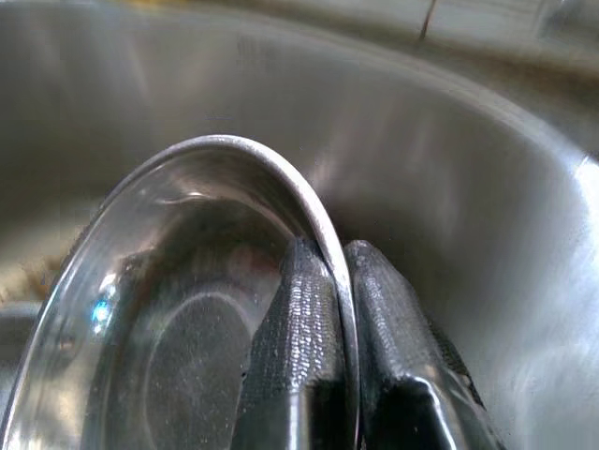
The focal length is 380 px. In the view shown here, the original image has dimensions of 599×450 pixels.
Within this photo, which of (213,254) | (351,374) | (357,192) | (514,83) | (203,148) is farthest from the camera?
(357,192)

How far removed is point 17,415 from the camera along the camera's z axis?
0.520 ft

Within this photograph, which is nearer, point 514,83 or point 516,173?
point 516,173

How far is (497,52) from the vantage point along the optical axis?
302 millimetres

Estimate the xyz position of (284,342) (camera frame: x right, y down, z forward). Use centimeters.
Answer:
(-0.3, 2.0, 6.3)

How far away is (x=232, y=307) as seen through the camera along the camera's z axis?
0.492 ft

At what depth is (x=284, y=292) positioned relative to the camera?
0.240 feet

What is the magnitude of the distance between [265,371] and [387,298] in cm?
2.5

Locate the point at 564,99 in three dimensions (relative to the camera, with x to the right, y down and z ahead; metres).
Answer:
(0.189, -0.087, 0.271)

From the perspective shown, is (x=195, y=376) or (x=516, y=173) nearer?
(x=195, y=376)

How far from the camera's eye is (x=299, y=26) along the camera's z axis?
292mm

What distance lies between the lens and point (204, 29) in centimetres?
28.4

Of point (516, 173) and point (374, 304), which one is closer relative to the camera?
point (374, 304)

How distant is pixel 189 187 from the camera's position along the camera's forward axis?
15.7 centimetres

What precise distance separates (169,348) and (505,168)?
217 millimetres

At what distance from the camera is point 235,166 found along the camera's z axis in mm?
133

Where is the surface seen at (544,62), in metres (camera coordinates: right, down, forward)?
(0.192, -0.125, 0.299)

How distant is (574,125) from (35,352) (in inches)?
13.01

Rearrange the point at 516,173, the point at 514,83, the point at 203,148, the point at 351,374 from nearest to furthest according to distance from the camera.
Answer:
the point at 351,374, the point at 203,148, the point at 516,173, the point at 514,83

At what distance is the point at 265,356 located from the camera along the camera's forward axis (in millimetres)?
63

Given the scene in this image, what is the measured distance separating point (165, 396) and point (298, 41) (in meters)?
0.24

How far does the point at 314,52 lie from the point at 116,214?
0.609 ft

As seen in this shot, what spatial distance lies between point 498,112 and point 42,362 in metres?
0.29
